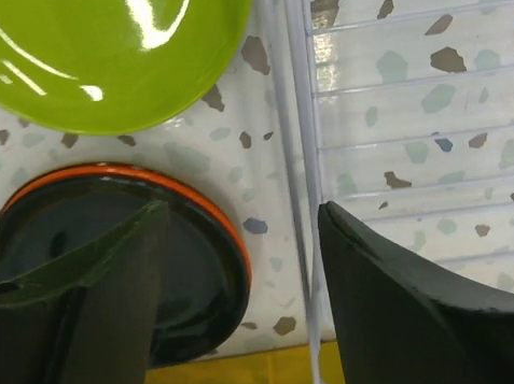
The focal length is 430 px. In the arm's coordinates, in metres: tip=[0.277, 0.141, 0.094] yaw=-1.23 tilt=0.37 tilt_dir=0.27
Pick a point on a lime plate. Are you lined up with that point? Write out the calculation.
Lime plate: at (92, 12)
Where the gripper would land: (239, 114)
Gap right in the picture ≈ -0.067 m
Gap up in the picture ≈ 0.053 m
Picture right, in the arm's axes = (cos(yaw), sin(yaw)) = (cos(-1.23), sin(-1.23)) = (0.334, -0.942)
Picture up, in the arm's axes = (-sin(yaw), cos(yaw)) = (0.942, 0.334)
Move = gap right · picture right + gap up · picture up = -0.067 · (0.334, -0.942) + 0.053 · (0.942, 0.334) = (0.028, 0.081) m
New position = tip + move = (0.277, 0.141) + (0.028, 0.081) = (0.305, 0.222) m
Length of the move = √(0.028² + 0.081²) = 0.086 m
Lined up (within 0.02 m)? 0.086 ≥ 0.02, so no
